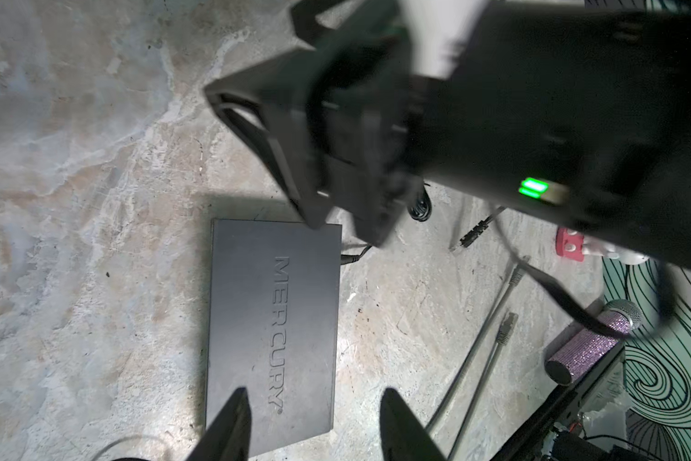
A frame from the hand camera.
1. Please tell me the depth of the black barrel plug located at column 470, row 234 as seen from the camera. (Unit: millimetres) Reply in plain English.
About 338 mm.
2. Should the hand be moved left or right to match up with the black barrel plug located at column 470, row 234? Reply in plain English.
The answer is right.
